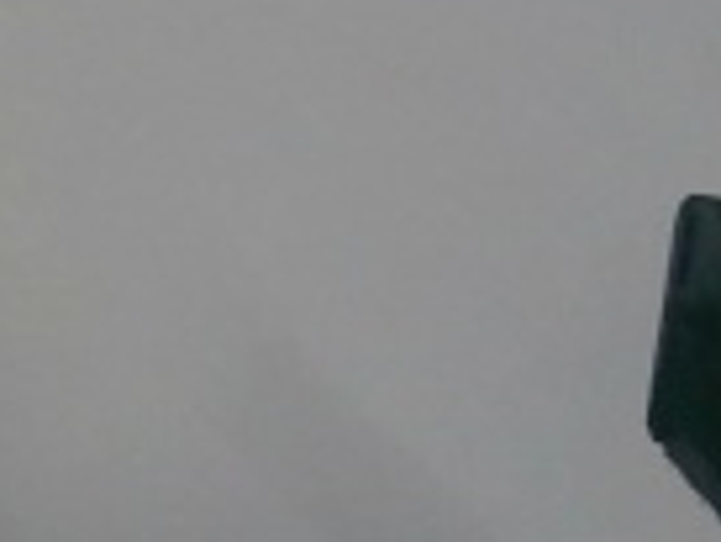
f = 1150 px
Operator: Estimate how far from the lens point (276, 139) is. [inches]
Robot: 9 in
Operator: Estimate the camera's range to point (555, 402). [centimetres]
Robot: 21 cm
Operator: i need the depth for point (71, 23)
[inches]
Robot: 9 in
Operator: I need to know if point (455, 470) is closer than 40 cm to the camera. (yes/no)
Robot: yes
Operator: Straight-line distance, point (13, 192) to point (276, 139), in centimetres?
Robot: 6 cm
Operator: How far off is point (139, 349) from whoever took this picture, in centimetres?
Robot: 19 cm
